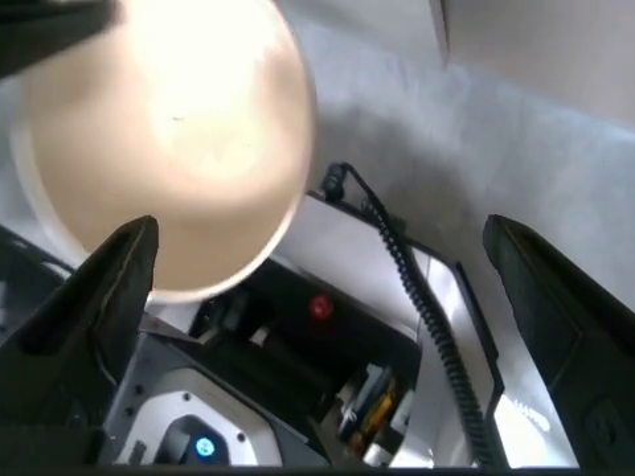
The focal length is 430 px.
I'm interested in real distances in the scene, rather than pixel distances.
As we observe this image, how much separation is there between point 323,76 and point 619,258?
1.771 ft

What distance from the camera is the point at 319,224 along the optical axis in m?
0.539

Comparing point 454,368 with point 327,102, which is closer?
point 454,368

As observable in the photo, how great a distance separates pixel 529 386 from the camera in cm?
67.6

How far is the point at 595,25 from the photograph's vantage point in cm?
51.0

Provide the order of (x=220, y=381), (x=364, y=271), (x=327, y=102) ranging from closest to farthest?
1. (x=220, y=381)
2. (x=364, y=271)
3. (x=327, y=102)

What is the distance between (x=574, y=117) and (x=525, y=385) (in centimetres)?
40.6

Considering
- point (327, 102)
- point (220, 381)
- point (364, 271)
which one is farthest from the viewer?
point (327, 102)

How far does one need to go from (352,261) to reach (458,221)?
0.860 feet

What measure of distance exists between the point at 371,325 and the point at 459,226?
0.271 metres

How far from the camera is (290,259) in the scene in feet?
1.853

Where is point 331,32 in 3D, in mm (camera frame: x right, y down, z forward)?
(23, -361, 755)

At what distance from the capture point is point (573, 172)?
64.6 centimetres

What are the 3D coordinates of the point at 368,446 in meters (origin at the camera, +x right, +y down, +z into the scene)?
(0.072, 0.298, 0.621)

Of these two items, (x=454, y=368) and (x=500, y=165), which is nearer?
(x=454, y=368)

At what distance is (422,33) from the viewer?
48.6 centimetres

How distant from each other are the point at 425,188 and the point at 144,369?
1.683 ft

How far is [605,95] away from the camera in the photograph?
1.687ft

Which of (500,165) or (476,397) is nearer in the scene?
(476,397)

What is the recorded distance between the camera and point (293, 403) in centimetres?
39.9

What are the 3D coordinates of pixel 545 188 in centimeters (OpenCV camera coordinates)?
(33.7, -7.4, 65.9)

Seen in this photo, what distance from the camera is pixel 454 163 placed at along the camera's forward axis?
2.303 ft

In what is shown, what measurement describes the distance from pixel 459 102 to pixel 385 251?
33.3cm
